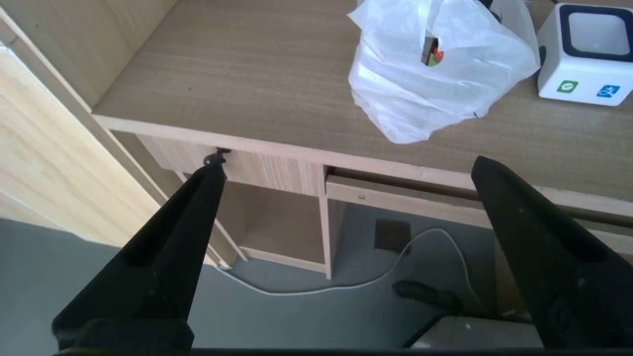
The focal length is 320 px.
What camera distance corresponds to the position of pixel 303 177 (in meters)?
0.48

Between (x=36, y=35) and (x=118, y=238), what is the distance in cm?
77.2

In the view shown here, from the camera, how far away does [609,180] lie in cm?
35.6

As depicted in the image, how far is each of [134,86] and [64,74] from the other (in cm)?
8.1

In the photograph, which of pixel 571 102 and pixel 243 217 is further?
pixel 243 217

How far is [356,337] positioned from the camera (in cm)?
91.4

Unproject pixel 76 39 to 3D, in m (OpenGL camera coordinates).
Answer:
(-0.297, 0.182, -0.404)

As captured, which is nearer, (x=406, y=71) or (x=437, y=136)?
(x=406, y=71)

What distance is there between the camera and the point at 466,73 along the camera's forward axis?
1.066ft

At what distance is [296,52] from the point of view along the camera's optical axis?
0.48m

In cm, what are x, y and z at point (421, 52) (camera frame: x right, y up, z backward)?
(10.4, 12.5, -30.7)

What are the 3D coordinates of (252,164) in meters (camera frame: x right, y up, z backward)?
(-0.090, 0.028, -0.481)

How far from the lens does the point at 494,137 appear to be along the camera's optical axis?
392 millimetres

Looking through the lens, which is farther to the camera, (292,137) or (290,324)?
(290,324)

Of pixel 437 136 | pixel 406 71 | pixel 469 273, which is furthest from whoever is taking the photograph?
pixel 469 273

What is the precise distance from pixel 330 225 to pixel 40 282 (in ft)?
3.53

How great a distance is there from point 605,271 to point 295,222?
3.031 ft

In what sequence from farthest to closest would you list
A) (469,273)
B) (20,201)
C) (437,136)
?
(469,273)
(20,201)
(437,136)

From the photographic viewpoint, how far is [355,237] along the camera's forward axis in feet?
3.50

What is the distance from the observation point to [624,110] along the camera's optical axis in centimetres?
40.8

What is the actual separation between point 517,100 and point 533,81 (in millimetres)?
47

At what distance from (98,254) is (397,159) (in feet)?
3.89

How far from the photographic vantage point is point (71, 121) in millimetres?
437
